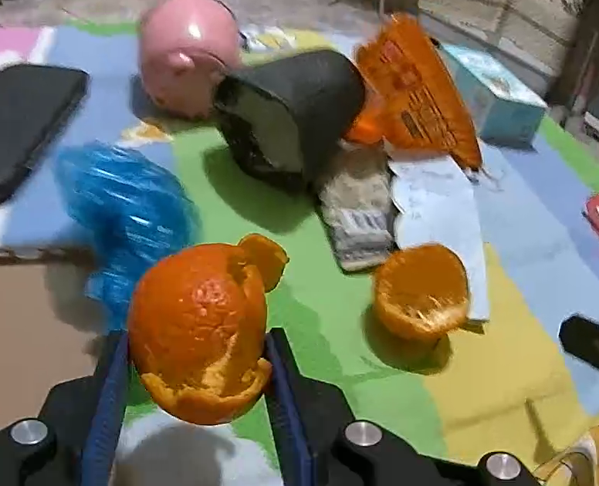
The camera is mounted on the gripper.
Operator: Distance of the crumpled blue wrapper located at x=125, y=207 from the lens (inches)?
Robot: 6.7
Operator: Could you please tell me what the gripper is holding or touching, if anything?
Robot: The gripper is holding a partly peeled orange citrus fruit between its fingers.
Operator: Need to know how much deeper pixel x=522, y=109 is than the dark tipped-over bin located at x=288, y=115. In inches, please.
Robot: 6.1
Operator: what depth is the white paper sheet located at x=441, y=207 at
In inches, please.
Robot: 10.7
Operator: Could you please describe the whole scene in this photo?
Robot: A gripper holds a partly peeled citrus fruit above a colourful surface with green, blue and yellow areas, and a cup-shaped piece of orange peel sits to the right. Around them are crumpled blue plastic, a dark container lying on its side, an orange packet, a white paper and a small grey packet. A pink rounded object that looks like a piggy bank and a light blue box are near the back.
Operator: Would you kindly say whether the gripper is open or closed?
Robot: The gripper is partly open, with its fingers closed around an object between them.
